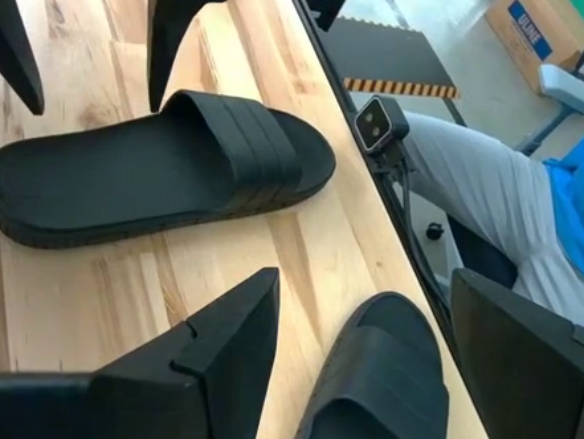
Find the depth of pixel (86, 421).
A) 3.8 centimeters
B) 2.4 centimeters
A

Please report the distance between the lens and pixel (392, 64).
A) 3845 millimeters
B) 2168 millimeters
B

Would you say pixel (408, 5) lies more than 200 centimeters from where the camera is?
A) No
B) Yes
B

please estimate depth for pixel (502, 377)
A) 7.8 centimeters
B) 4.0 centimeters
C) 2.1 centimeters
A

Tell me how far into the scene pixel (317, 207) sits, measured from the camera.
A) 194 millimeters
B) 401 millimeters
B

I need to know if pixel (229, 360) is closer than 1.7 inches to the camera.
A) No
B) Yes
A

